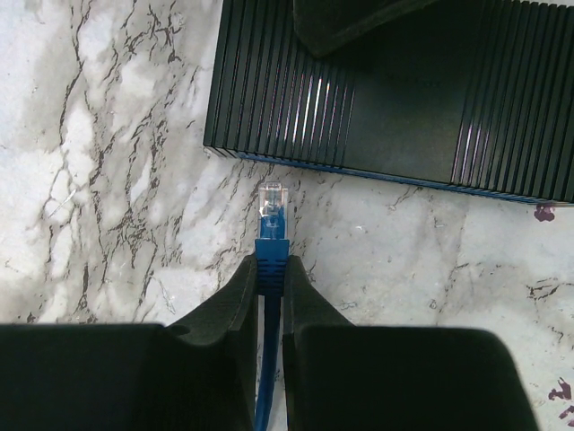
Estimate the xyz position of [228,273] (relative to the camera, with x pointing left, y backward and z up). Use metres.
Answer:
(0.027, -0.155, -0.024)

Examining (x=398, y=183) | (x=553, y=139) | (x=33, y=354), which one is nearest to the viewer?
(x=33, y=354)

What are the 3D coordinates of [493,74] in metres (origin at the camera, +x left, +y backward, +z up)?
(-0.070, -0.120, 0.050)

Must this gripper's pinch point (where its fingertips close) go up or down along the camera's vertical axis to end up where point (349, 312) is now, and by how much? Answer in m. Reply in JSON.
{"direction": "down", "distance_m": 0.021}

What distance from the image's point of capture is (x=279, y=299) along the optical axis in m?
0.128

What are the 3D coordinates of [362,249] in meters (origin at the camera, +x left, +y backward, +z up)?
(-0.031, -0.152, -0.013)

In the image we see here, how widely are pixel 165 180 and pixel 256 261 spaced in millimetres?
57

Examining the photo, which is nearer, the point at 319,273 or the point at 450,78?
the point at 450,78

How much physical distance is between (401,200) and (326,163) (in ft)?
0.145

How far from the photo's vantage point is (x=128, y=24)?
0.494ft

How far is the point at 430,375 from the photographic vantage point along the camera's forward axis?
0.032 m

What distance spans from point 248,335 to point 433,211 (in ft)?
0.343

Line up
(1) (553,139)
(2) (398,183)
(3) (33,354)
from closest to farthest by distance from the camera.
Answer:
(3) (33,354)
(1) (553,139)
(2) (398,183)

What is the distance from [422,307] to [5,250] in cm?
19.0

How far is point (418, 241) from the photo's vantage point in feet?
0.494

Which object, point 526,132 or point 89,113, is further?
point 89,113

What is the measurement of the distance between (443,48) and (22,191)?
0.602 feet

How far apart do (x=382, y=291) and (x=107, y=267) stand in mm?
123

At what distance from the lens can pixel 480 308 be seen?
0.496 ft

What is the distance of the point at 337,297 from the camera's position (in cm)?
15.4

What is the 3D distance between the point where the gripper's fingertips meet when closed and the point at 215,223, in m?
0.031

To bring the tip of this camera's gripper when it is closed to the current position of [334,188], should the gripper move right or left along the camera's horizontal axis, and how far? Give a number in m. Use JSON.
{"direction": "right", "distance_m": 0.026}

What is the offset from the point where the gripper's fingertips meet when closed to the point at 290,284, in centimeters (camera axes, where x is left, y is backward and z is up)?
(-0.7, 4.1, -0.1)

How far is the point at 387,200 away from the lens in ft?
0.493

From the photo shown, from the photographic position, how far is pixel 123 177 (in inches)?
6.09

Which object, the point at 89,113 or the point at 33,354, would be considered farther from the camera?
the point at 89,113

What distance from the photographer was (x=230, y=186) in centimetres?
15.3
